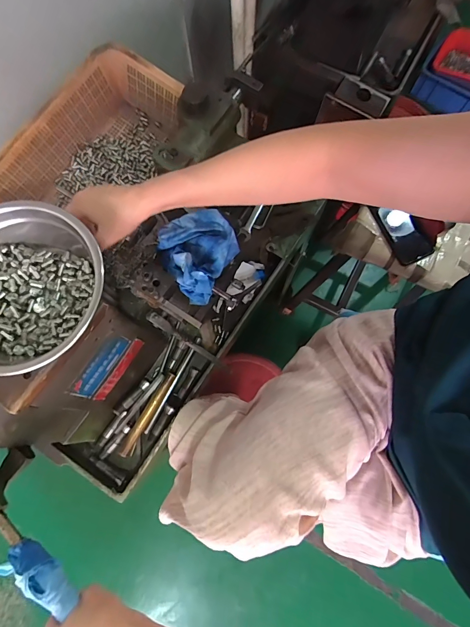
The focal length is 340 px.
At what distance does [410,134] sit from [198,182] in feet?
0.650

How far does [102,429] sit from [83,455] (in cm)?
5.9

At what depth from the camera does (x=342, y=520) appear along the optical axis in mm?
440

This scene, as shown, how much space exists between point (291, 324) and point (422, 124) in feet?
3.583

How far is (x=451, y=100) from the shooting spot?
130.2 cm

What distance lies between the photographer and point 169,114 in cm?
69.7

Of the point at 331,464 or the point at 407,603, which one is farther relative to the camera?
the point at 407,603

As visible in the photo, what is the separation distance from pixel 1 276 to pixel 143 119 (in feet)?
1.737

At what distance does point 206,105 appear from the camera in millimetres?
472

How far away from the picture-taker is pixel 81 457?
59.4 centimetres

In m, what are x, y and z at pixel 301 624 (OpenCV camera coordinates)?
(0.233, 1.097, 1.186)

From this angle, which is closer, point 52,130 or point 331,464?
point 331,464

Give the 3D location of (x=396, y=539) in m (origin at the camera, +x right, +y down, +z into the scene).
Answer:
(0.202, 0.283, 0.420)

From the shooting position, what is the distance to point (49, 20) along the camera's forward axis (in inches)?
43.60

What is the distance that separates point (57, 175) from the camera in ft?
2.262

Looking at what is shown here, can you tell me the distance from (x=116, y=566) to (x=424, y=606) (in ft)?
3.591

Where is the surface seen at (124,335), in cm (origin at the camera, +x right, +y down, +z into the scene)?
(-16.1, 3.2, 48.8)

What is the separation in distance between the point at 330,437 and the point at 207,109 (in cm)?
46.7

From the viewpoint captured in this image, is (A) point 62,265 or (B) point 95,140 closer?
(A) point 62,265

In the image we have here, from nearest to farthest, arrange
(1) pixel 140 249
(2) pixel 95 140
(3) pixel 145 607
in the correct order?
(1) pixel 140 249 → (2) pixel 95 140 → (3) pixel 145 607

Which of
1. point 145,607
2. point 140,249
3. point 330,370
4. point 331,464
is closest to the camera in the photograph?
point 331,464

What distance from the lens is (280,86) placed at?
823 mm

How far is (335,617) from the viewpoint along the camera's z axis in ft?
3.909
